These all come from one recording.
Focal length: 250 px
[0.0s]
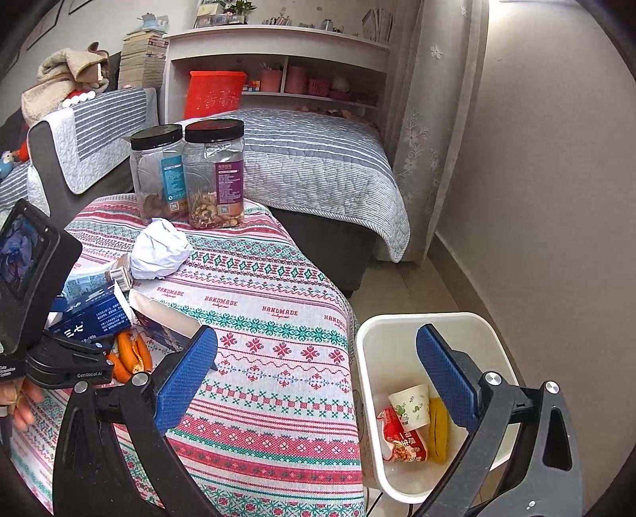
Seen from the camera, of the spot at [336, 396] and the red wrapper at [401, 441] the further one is the red wrapper at [401, 441].
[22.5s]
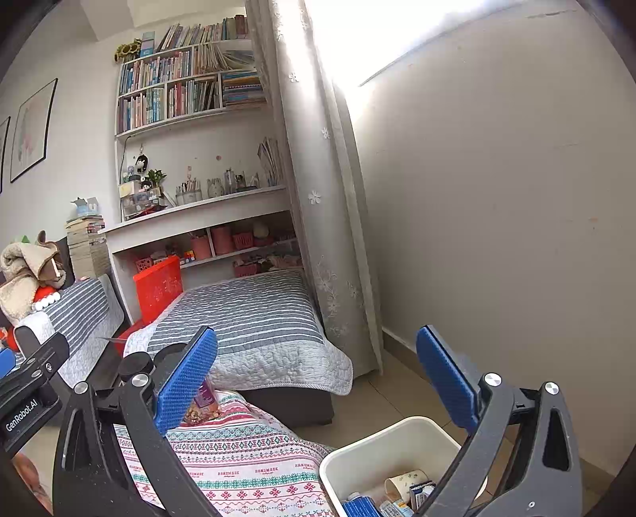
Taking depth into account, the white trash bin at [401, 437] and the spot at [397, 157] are 29.5 in apart.
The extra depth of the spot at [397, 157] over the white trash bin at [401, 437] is 13.1 in.
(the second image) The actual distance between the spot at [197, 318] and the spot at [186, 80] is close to 52.2 in.
